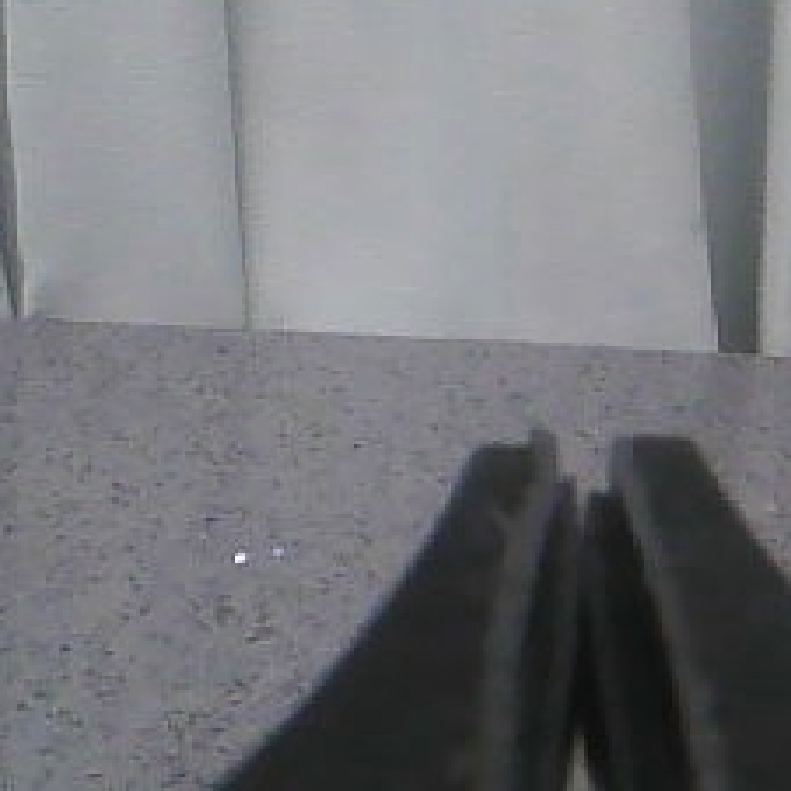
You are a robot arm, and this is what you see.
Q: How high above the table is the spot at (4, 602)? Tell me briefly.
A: Its height is 0 centimeters.
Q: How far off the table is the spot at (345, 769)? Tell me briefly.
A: Its height is 22 centimeters.
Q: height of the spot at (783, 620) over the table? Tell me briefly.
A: It's 22 centimeters up.
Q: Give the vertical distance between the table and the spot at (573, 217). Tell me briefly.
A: Its height is 5 centimeters.
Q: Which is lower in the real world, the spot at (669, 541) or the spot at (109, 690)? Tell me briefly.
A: The spot at (109, 690) is lower.
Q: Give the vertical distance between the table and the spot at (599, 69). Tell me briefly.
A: It's 12 centimeters up.
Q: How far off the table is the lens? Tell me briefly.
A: It's 26 centimeters up.
